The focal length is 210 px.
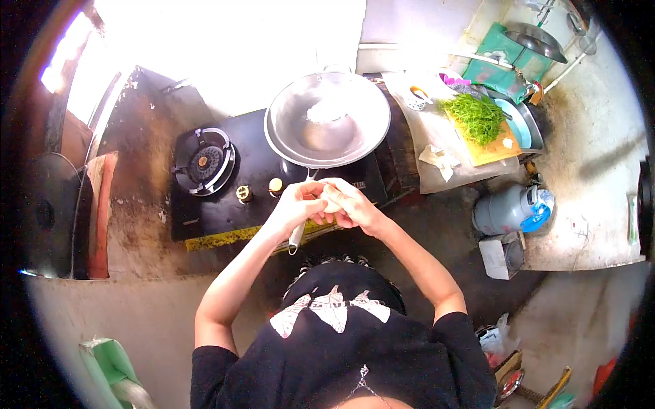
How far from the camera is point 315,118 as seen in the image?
2.077 ft

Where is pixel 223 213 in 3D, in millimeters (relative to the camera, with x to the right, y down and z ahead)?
(-360, 19, 601)

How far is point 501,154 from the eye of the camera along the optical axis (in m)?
0.646

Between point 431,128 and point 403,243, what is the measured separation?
20.28 inches

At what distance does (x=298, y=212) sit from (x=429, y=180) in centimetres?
47.3

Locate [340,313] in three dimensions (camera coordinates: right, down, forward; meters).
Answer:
(0.006, 0.131, 0.235)

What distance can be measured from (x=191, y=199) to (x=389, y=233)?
611mm

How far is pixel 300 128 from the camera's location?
62.3 centimetres

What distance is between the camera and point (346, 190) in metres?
0.374

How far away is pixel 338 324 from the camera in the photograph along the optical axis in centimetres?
21.5

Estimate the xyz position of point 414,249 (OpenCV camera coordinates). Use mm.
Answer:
(140, 75, 352)

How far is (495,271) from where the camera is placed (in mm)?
1162

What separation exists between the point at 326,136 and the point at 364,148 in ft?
0.511

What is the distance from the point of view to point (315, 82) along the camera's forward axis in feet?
1.715

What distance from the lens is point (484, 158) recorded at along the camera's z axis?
62.9 cm

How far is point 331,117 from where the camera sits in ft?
2.076
